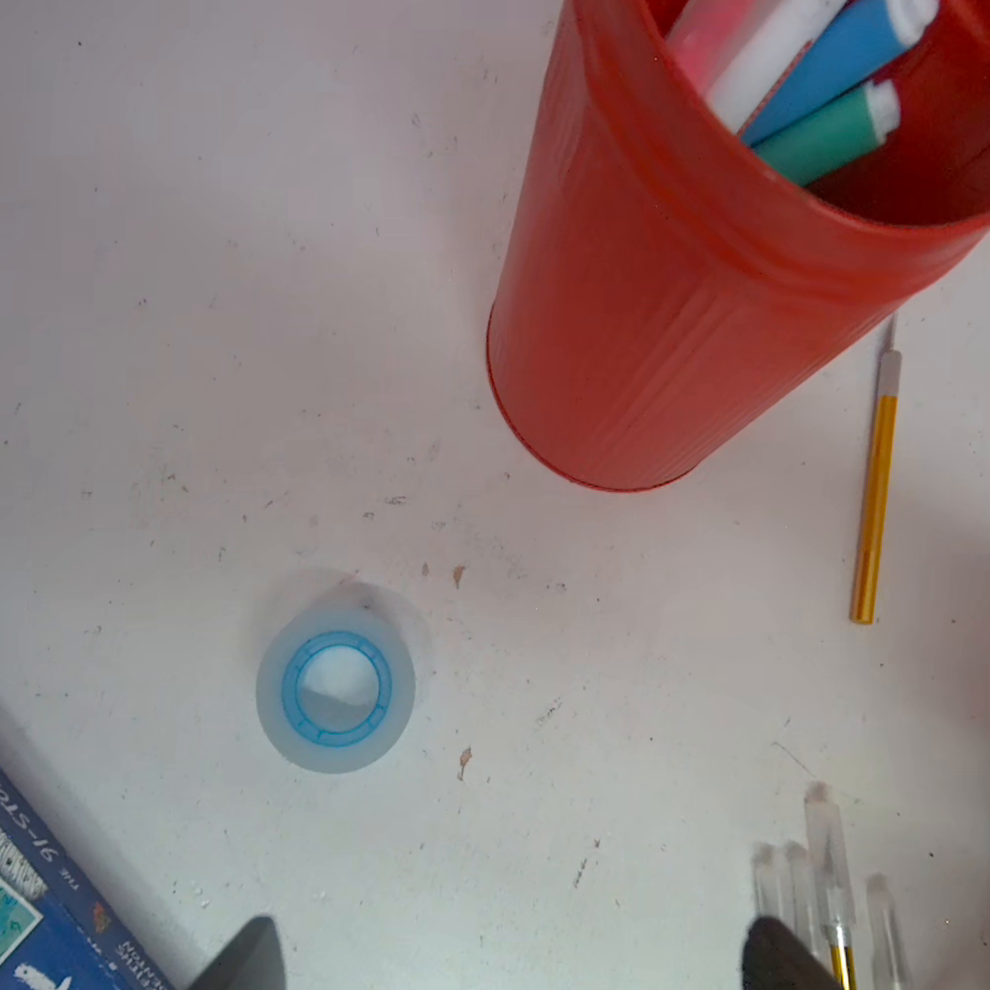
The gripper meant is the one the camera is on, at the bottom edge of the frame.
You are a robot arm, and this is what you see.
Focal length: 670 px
Would moving the gripper 6.7 centimetres in its pointing direction leave it still before the tape roll? yes
Left of the end effector or right of it, where's the tape roll? Reply in plain English. Compared with the jaws, the tape roll is off to the left.
